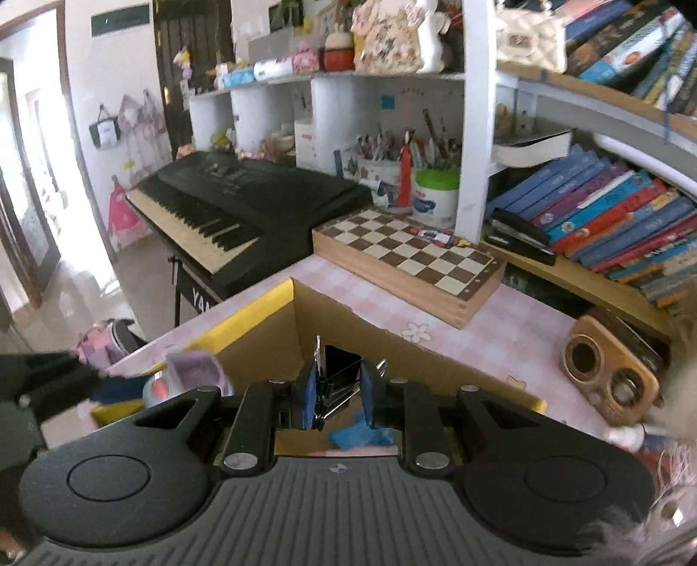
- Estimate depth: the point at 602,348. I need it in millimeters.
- It's about 251 millimeters away.
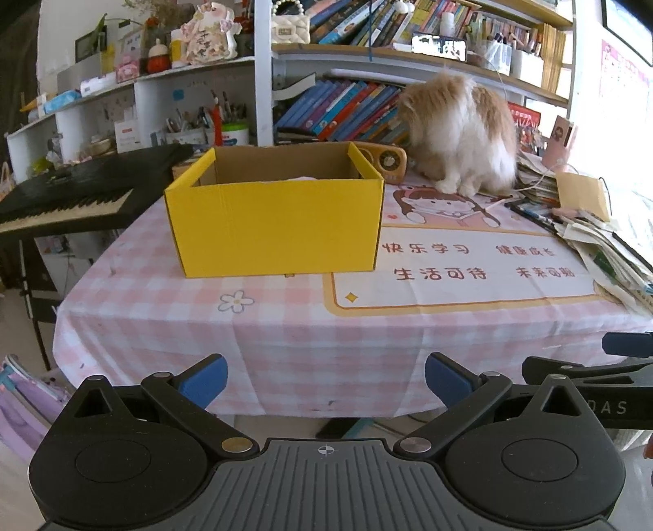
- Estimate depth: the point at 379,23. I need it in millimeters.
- It's about 599 millimeters away.
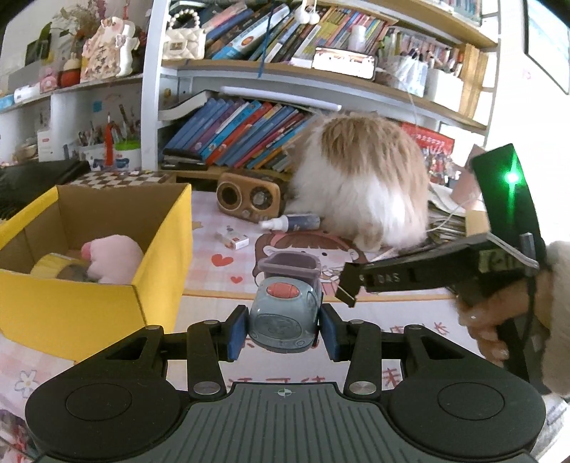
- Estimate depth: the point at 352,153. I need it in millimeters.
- It's about 401 millimeters away.
